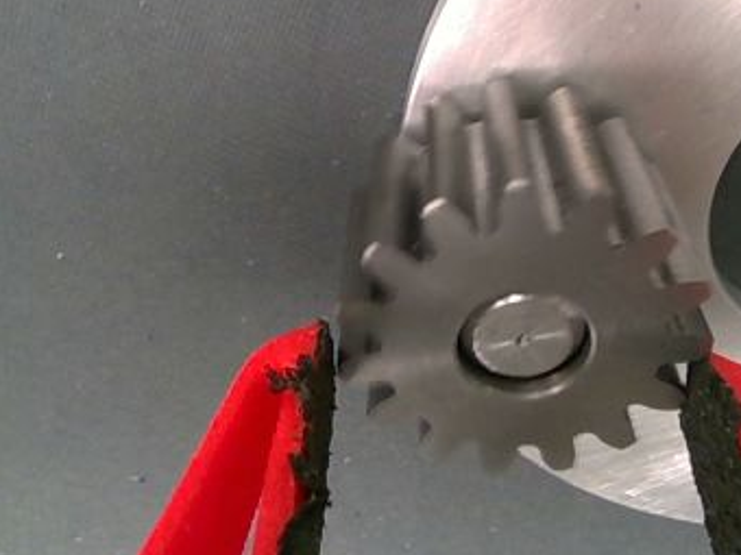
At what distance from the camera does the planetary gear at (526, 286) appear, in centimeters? Estimated at 8.8 centimeters.
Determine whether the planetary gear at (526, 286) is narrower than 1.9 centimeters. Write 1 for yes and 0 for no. 0
